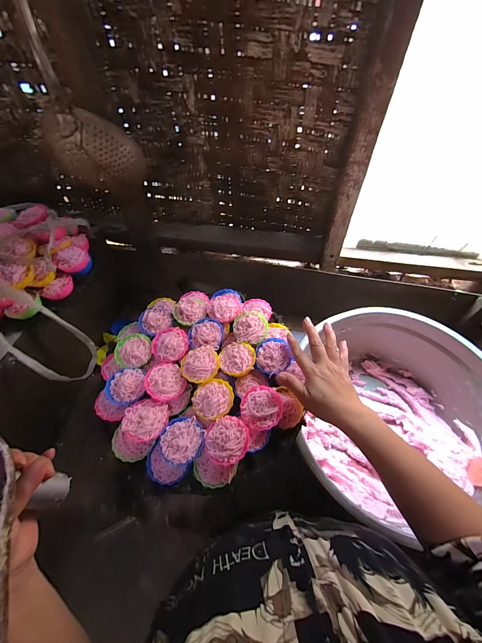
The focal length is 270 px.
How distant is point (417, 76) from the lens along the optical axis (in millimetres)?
744

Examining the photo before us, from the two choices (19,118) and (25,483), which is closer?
(25,483)

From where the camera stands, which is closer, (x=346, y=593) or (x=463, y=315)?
(x=346, y=593)

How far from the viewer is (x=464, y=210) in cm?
77.0

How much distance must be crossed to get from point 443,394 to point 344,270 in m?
0.421

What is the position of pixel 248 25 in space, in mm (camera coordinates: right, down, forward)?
(14, -517, 473)

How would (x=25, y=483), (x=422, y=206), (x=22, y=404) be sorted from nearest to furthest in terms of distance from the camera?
1. (x=25, y=483)
2. (x=22, y=404)
3. (x=422, y=206)

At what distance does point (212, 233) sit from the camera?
2.667 feet

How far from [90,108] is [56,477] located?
59.9 cm

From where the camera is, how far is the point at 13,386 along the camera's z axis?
50.1 cm

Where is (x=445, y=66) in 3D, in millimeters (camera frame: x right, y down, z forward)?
(532, -664, 705)

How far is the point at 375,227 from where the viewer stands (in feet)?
3.286

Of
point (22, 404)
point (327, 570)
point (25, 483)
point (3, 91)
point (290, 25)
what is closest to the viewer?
point (25, 483)

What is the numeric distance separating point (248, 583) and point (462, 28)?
1137 mm

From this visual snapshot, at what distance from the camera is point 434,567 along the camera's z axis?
0.302 metres

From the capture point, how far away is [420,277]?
2.675 feet

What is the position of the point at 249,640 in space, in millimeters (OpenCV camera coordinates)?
(6, 246, 208)

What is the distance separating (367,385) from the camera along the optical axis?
0.673 m

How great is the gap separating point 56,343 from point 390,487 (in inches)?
25.15

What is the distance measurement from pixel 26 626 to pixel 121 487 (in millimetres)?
319

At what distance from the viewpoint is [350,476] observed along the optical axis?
520 mm

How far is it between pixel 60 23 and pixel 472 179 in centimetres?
96.7

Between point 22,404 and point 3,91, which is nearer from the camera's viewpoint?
point 22,404
